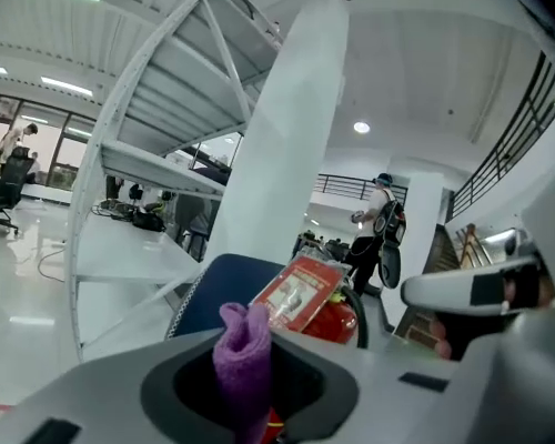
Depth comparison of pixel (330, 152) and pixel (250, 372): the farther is pixel (330, 152).
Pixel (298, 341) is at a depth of 0.08 meters.
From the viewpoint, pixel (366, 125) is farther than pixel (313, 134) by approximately 4.39 meters.
